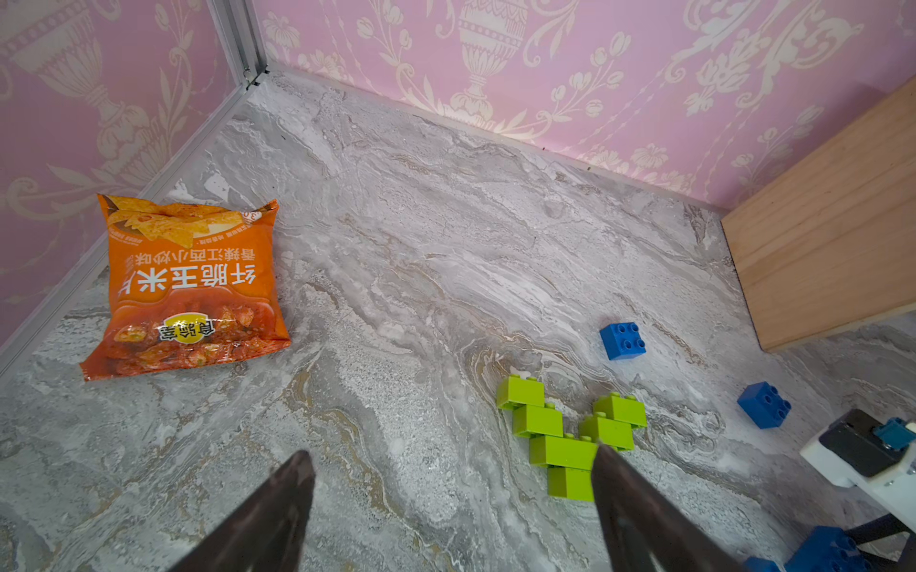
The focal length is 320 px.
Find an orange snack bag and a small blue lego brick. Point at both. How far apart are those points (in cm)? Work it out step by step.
Orange snack bag: pixel (192, 292), depth ≈ 24.0 cm
Small blue lego brick: pixel (761, 402), depth ≈ 33.1 cm
Gap across the image ≈ 52.3 cm
Depth gap = 33.1 - 24.0 = 9.1 cm
Straight-line distance = √(gap across the image² + depth gap²) = √(52.3² + 9.1²) = 53.1 cm
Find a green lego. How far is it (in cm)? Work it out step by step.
Pixel: (532, 420)
Opposite edges: (513, 421), (562, 419)
Apparent size = √((562 - 513)² + (421 - 419)²) = 49 px
Actual size ≈ 4.0 cm
Distance from the camera = focal length · actual size / apparent size = 320 · 4.0 / 49 = 26.1 cm
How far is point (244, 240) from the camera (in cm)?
26.6
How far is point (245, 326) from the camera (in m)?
0.25
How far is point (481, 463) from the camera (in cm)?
26.7
